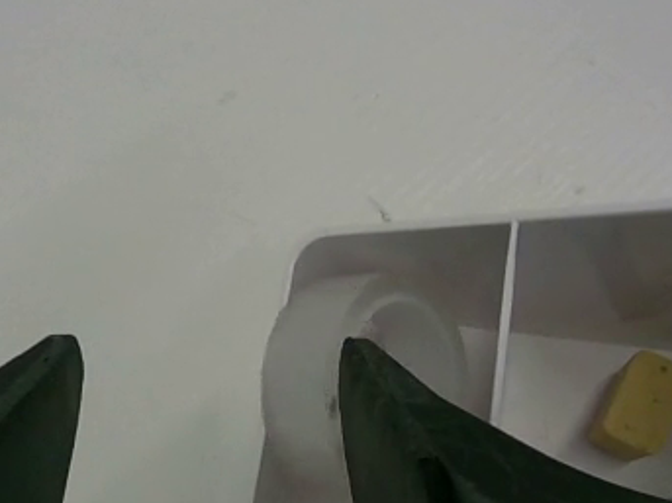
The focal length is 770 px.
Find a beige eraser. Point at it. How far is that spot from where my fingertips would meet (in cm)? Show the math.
Where the fingertips would meet: pixel (206, 353), depth ≈ 14.9 cm
Beige eraser: pixel (639, 402), depth ≈ 18.6 cm
Forward = object depth − fingertip depth = 18.6 − 14.9 = 3.7 cm
Right of the fingertips ≈ 10.4 cm
Down from the fingertips ≈ 1.6 cm
Straight-line distance = √(forward² + right² + down²) = √(3.7² + 10.4² + 1.6²) = 11.2 cm
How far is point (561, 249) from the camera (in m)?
0.143
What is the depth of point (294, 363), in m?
0.168
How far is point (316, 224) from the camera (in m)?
0.243
